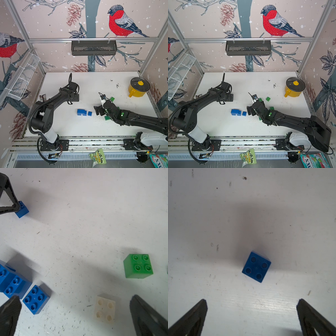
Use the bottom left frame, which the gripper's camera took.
Tell me how far into the scene the white brick at (x=104, y=308) sits, measured from the camera. Use millimeters. ~176 mm
Width across the white brick at (x=104, y=308), please. Use millimeters. ~32 mm
Could you tell me whether the single blue brick at (x=35, y=299) would fit into a gap 49 mm wide? Yes or no? Yes
